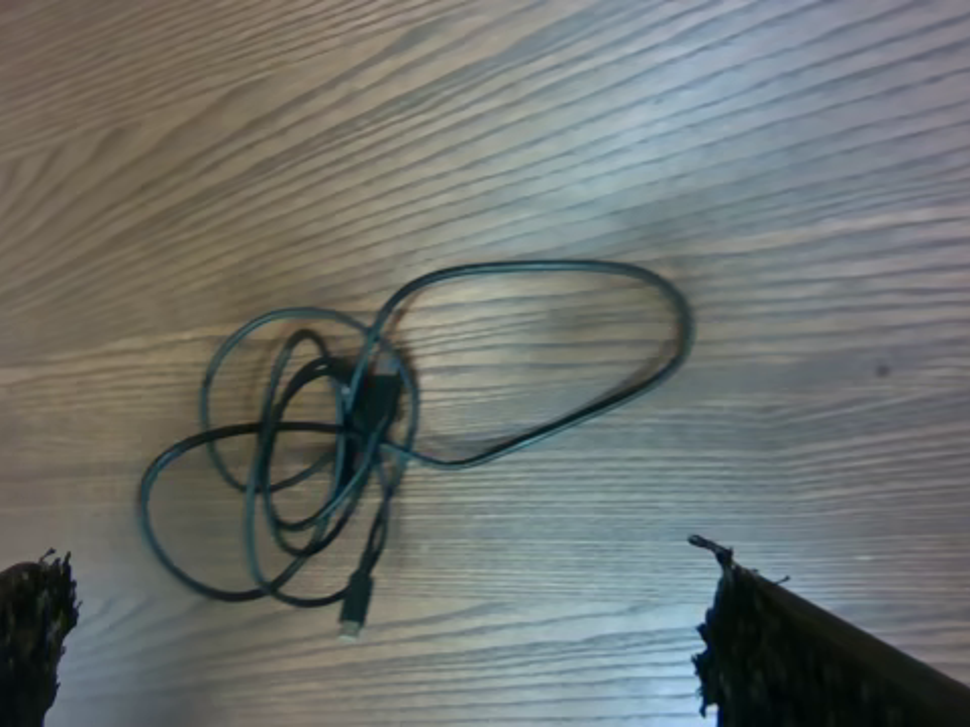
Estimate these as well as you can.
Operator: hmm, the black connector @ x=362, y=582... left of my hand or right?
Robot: left
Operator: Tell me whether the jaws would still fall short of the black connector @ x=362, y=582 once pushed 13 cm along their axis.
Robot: Yes
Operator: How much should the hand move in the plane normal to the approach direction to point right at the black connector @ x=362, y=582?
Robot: 1.7 cm left, then 17.1 cm down
